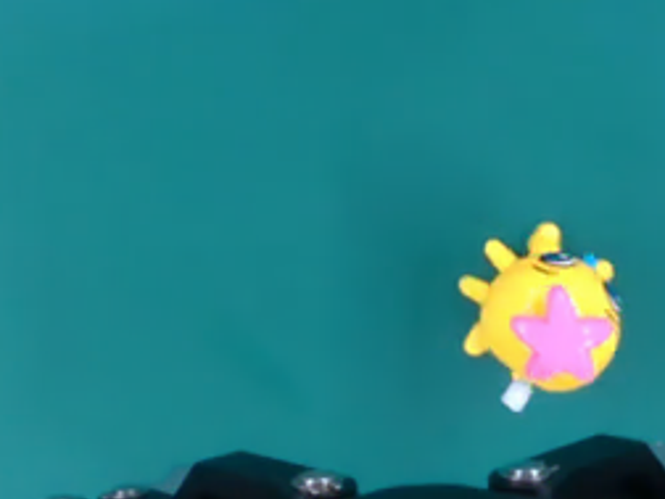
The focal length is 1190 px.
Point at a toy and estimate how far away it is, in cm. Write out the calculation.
Position in the image: (550, 318)
Opposite edges: (466, 338), (612, 290)
Apparent size = √((612 - 466)² + (338 - 290)²) = 154 px
True size ≈ 5.7 cm
Distance from the camera = focal length · true size / apparent size = 1190 · 5.7 / 154 = 44.0 cm
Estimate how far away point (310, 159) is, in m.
0.450
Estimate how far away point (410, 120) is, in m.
0.450
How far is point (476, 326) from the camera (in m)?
0.442
